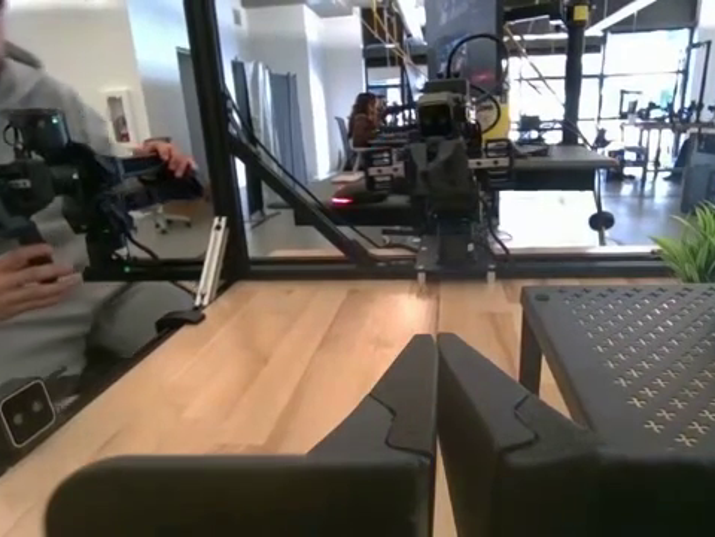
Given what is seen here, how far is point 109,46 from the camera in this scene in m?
3.76

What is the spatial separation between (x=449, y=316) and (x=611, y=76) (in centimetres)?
368.2

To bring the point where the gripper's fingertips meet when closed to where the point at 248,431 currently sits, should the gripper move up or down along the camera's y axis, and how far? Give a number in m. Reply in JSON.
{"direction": "down", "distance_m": 0.118}

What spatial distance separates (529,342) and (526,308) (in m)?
0.04

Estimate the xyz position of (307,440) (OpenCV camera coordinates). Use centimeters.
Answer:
(-4.0, 14.0, 39.6)

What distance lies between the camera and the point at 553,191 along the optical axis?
1071mm

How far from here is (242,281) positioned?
80.4cm

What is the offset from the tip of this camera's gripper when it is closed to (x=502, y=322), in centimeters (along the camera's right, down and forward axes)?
(16.0, 4.7, 47.4)

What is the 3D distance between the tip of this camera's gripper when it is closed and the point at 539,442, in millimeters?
49

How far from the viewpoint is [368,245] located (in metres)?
0.93

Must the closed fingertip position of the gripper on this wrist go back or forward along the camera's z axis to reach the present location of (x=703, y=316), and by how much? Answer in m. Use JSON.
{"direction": "forward", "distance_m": 0.138}

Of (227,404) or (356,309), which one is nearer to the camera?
(227,404)

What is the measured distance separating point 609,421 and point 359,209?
3.124 ft

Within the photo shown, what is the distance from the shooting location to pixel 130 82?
3.88 meters

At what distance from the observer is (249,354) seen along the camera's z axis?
1.821 ft

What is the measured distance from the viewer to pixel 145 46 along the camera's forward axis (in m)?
3.92

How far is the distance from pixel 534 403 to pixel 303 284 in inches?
27.81

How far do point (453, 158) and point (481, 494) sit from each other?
0.52 m

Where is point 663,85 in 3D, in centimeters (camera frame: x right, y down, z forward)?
(226.5, -135.1, 341.3)

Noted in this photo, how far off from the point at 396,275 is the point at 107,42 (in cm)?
394.0

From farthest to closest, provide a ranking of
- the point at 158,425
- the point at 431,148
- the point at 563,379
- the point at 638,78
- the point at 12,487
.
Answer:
1. the point at 638,78
2. the point at 431,148
3. the point at 158,425
4. the point at 12,487
5. the point at 563,379

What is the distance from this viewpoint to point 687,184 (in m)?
3.33

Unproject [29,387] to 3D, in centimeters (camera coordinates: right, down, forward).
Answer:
(-26.8, 9.7, 41.3)

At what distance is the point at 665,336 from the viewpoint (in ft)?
0.75

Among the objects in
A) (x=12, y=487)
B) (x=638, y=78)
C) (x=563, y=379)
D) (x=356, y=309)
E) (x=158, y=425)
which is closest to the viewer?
(x=563, y=379)

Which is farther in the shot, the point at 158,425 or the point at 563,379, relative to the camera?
the point at 158,425
